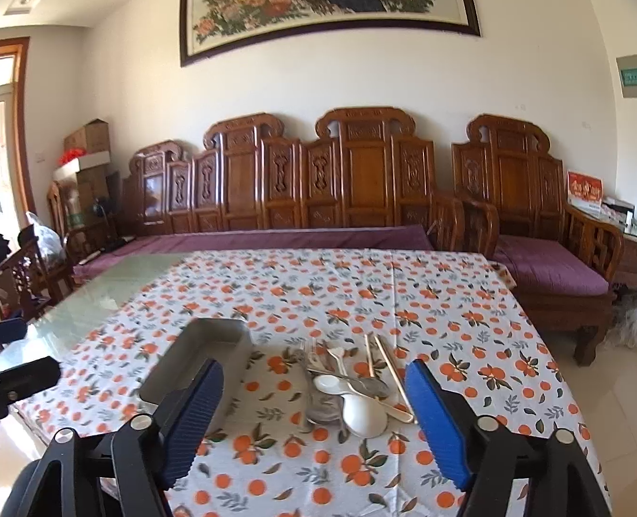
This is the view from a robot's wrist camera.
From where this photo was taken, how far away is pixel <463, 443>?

6.1 centimeters

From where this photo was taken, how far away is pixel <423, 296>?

61.7 centimeters

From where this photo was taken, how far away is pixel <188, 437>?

7.1 centimeters

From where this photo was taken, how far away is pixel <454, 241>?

90.4 centimeters

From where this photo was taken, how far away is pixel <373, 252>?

87.5 centimeters

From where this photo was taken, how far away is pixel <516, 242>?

116.5 centimeters

